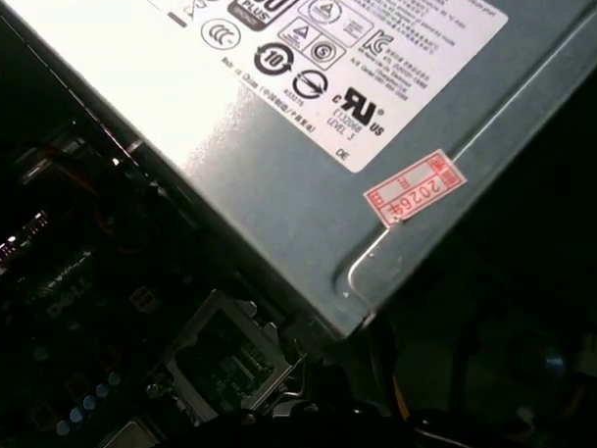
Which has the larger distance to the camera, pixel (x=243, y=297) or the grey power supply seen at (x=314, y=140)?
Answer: pixel (x=243, y=297)
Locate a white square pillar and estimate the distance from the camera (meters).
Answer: Can't see any white square pillar.
